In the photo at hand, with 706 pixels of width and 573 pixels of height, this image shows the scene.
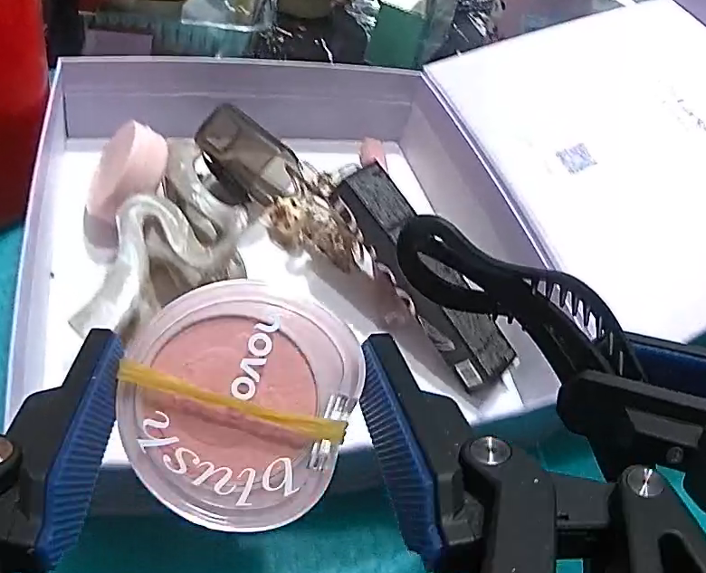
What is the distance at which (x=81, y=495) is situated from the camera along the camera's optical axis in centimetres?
8.2

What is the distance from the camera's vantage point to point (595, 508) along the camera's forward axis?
0.08m

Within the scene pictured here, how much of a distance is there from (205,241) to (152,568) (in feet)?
0.45

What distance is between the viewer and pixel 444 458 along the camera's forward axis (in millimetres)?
86

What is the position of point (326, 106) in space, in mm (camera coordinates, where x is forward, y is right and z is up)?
(326, -14, 109)

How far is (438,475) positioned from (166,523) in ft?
0.47

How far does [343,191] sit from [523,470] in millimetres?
183

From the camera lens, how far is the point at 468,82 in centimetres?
31.5

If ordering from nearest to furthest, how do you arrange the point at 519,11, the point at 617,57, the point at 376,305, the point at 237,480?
the point at 237,480 → the point at 376,305 → the point at 617,57 → the point at 519,11

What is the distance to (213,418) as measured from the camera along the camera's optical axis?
0.11 meters

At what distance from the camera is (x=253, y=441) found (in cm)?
11.0

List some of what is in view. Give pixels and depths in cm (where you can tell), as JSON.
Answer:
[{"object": "smoky clip", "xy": [243, 152], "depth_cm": 26.4}, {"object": "box lid", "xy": [654, 148], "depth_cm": 26.4}, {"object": "round clear blush compact", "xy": [243, 405]}, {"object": "open lilac box", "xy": [39, 274]}]

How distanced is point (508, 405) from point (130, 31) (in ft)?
1.09

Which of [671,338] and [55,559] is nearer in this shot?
[55,559]

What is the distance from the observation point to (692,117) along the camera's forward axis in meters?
0.27

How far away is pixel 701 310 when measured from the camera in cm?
21.5

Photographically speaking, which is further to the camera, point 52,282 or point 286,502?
point 52,282

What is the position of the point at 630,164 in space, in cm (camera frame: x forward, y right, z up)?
(26.2, 14.9, 5.6)
